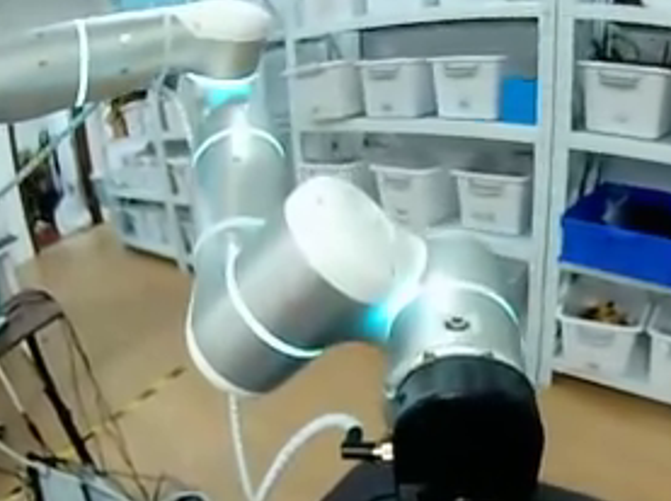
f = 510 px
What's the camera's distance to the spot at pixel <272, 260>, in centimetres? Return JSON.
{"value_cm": 33.8}
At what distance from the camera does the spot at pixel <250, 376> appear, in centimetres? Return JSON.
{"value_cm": 36.6}
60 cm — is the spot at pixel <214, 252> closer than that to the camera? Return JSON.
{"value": true}
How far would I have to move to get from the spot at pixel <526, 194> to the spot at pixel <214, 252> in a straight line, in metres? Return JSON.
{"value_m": 1.501}
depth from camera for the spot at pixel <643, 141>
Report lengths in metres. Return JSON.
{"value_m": 1.300}
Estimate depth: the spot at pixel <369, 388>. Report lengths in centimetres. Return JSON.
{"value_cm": 194.1}
